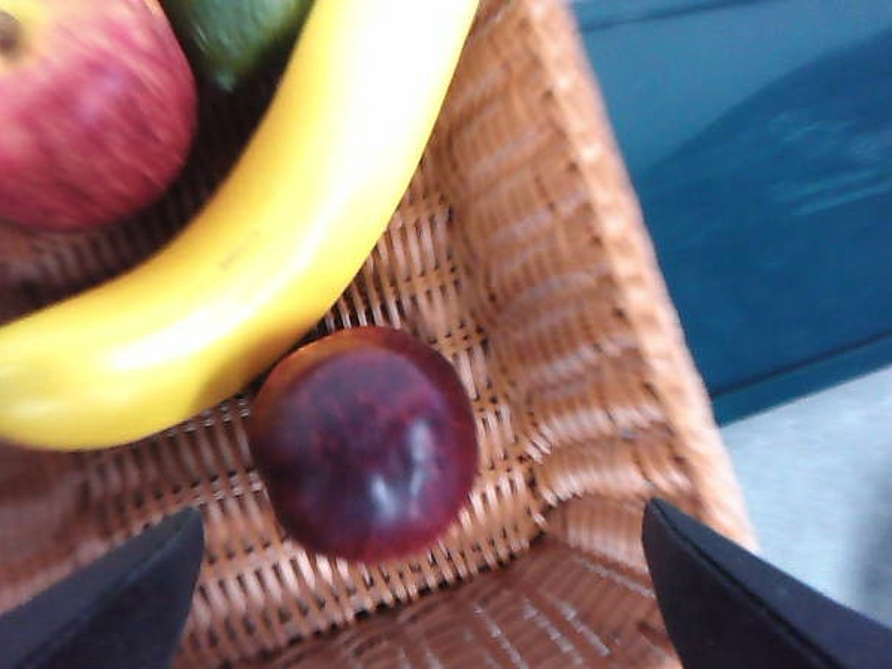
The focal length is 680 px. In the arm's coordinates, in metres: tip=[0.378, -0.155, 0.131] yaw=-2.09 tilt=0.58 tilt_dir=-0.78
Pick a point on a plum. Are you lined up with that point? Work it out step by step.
Plum: at (366, 442)
Spot straight below the gripper: (406, 517)
Gap right in the picture ≈ -0.010 m
Gap up in the picture ≈ 0.017 m
Picture right, in the arm's axes = (cos(yaw), sin(yaw)) = (cos(-2.09), sin(-2.09)) = (-0.496, -0.868)
Picture up, in the arm's axes = (-sin(yaw), cos(yaw)) = (0.868, -0.496)
Move = gap right × picture right + gap up × picture up = -0.010 × (-0.496, -0.868) + 0.017 × (0.868, -0.496) = (0.020, 0.000) m
New position = tip + move = (0.378, -0.155) + (0.020, 0.000) = (0.398, -0.155) m
Distance to move = √(0.020² + 0.000²) = 0.02000 m
Lined up (within 0.02 m)? 0.02000 ≥ 0.02, so no
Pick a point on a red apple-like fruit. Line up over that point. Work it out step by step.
Red apple-like fruit: at (64, 112)
Spot straight below the gripper: (406, 517)
Gap right in the picture ≈ -0.077 m
Gap up in the picture ≈ 0.088 m
Picture right, in the arm's axes = (cos(yaw), sin(yaw)) = (cos(-2.09), sin(-2.09)) = (-0.496, -0.868)
Picture up, in the arm's axes = (-sin(yaw), cos(yaw)) = (0.868, -0.496)
Move = gap right × picture right + gap up × picture up = -0.077 × (-0.496, -0.868) + 0.088 × (0.868, -0.496) = (0.115, 0.023) m
New position = tip + move = (0.378, -0.155) + (0.115, 0.023) = (0.493, -0.132) m
Distance to move = √(0.115² + 0.023²) = 0.117 m
Lined up before moving (within 0.02 m)? 0.117 ≥ 0.02, so no
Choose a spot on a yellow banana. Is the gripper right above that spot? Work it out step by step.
Yellow banana: at (223, 285)
Spot straight below the gripper: (406, 517)
Gap right in the picture ≈ -0.045 m
Gap up in the picture ≈ 0.056 m
Picture right, in the arm's axes = (cos(yaw), sin(yaw)) = (cos(-2.09), sin(-2.09)) = (-0.496, -0.868)
Picture up, in the arm's axes = (-sin(yaw), cos(yaw)) = (0.868, -0.496)
Move = gap right × picture right + gap up × picture up = -0.045 × (-0.496, -0.868) + 0.056 × (0.868, -0.496) = (0.071, 0.011) m
New position = tip + move = (0.378, -0.155) + (0.071, 0.011) = (0.449, -0.144) m
Distance to move = √(0.071² + 0.011²) = 0.072 m
Lined up (within 0.02 m)? 0.072 ≥ 0.02, so no
